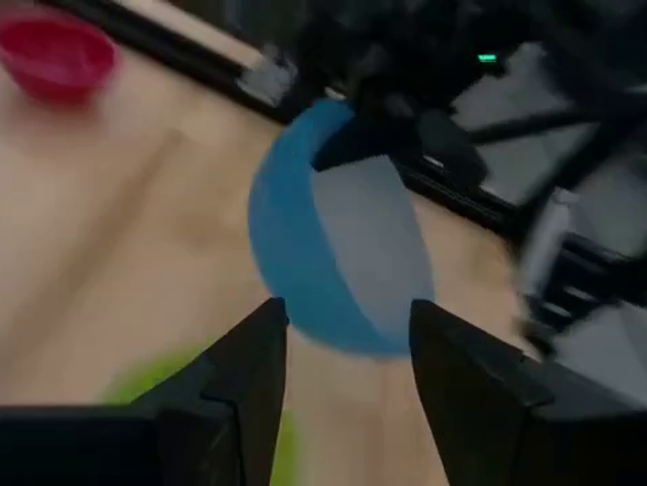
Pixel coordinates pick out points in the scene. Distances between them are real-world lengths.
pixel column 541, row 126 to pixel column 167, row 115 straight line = 468 mm
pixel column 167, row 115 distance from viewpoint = 496 mm
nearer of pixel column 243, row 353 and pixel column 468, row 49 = pixel column 243, row 353
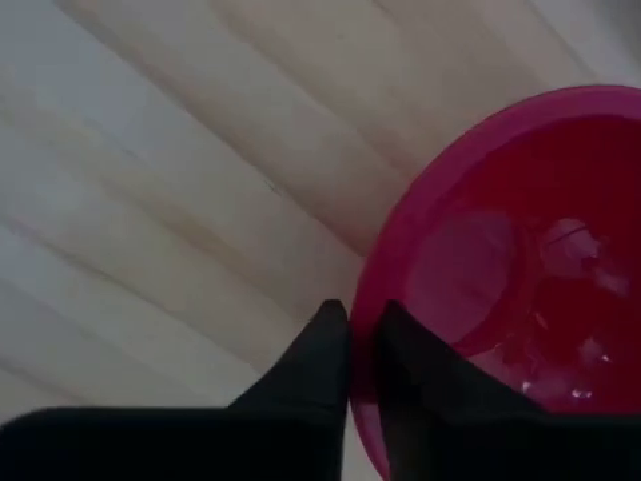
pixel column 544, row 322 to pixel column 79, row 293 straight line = 142 mm
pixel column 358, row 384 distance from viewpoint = 97 mm
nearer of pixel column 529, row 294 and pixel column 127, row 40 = pixel column 127, row 40
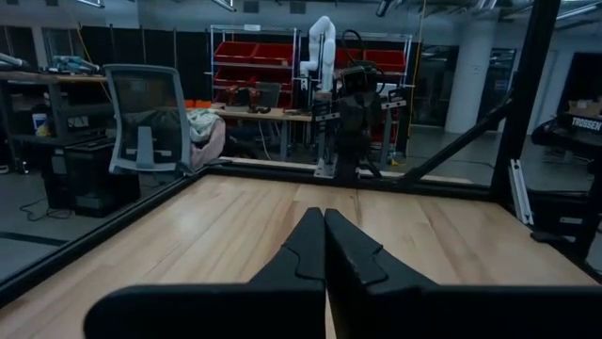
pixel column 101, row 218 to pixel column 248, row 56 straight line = 2544 mm
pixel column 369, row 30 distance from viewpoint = 4653 mm
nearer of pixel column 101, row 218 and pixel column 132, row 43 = pixel column 101, row 218
